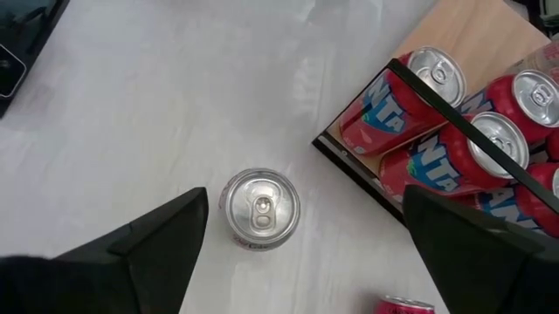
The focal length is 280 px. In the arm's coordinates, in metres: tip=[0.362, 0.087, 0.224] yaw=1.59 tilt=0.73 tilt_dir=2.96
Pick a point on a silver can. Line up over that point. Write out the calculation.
Silver can: pixel (258, 200)
Spot straight below the gripper: (267, 230)
Gap right in the image ≈ -0.007 m
Gap up in the image ≈ 0.022 m
Image right, in the arm's axes = (cos(yaw), sin(yaw)) = (cos(1.59), sin(1.59)) = (-0.019, 1.000)
Image up, in the arm's axes = (-sin(yaw), cos(yaw)) = (-1.000, -0.019)
Move = gap right × image right + gap up × image up = -0.007 × (-0.019, 1.000) + 0.022 × (-1.000, -0.019) = (-0.022, -0.007) m
New position = tip + move = (0.362, 0.087) + (-0.022, -0.007) = (0.340, 0.080) m
Distance to move = √((-0.022)² + (-0.007)²) = 0.023 m
Already lined up (within 0.02 m)? 0.023 ≥ 0.02, so no
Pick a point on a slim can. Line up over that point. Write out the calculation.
Slim can: pixel (387, 116)
Spot straight below the gripper: (267, 230)
Gap right in the image ≈ 0.099 m
Gap up in the image ≈ 0.094 m
Image right, in the arm's axes = (cos(yaw), sin(yaw)) = (cos(1.59), sin(1.59)) = (-0.019, 1.000)
Image up, in the arm's axes = (-sin(yaw), cos(yaw)) = (-1.000, -0.019)
Move = gap right × image right + gap up × image up = 0.099 × (-0.019, 1.000) + 0.094 × (-1.000, -0.019) = (-0.096, 0.097) m
New position = tip + move = (0.362, 0.087) + (-0.096, 0.097) = (0.266, 0.184) m
Distance to move = √((-0.096)² + 0.097²) = 0.136 m
Already lined up (within 0.02 m)? 0.136 ≥ 0.02, so no
